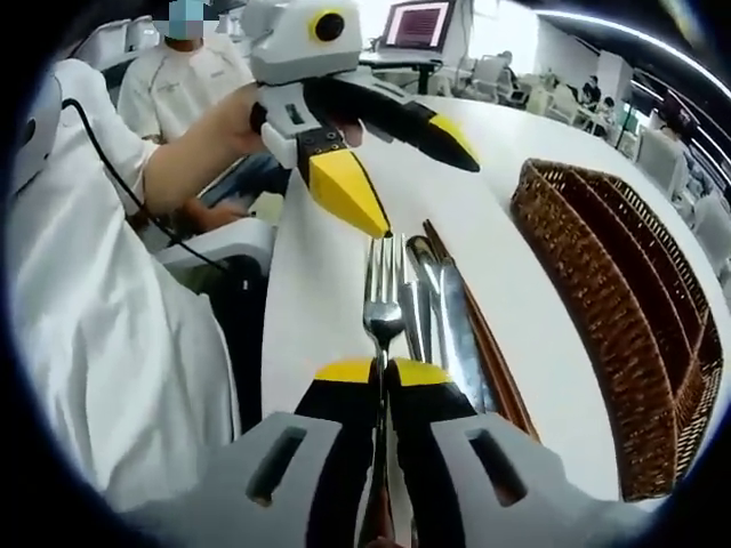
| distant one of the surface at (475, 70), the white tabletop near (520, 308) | The surface at (475, 70). |
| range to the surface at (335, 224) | 7.5 in. |
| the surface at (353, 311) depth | 5.6 in. |
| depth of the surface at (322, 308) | 5.6 in. |
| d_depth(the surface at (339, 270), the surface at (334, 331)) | 1.2 in. |
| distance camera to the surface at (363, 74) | 6.2 in. |
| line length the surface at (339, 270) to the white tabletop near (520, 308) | 5.0 in. |
